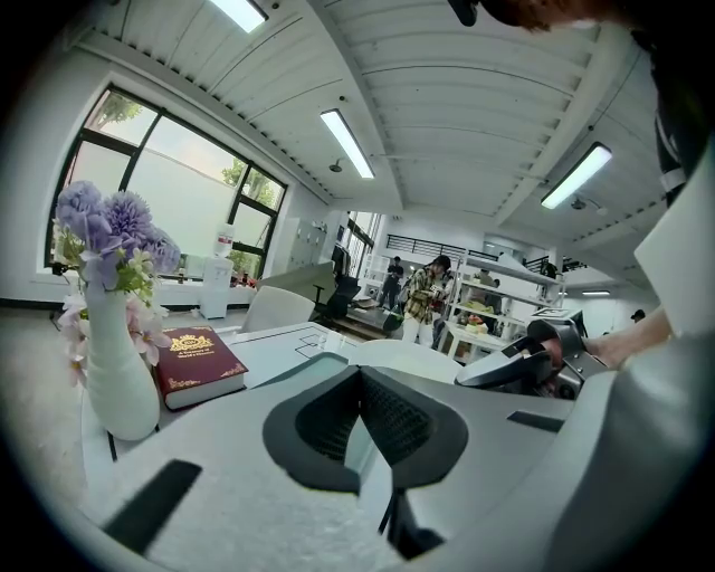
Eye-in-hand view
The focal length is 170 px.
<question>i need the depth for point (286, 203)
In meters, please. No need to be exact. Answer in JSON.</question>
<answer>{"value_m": 3.08}</answer>
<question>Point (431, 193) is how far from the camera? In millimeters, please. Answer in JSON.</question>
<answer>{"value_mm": 2776}</answer>
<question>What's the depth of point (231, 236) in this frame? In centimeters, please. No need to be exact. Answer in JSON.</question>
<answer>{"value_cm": 195}</answer>
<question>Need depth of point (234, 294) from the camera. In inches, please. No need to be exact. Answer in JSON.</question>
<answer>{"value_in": 96}</answer>
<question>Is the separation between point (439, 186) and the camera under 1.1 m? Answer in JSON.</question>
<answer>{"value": false}</answer>
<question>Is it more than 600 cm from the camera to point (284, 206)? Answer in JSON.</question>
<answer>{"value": false}</answer>
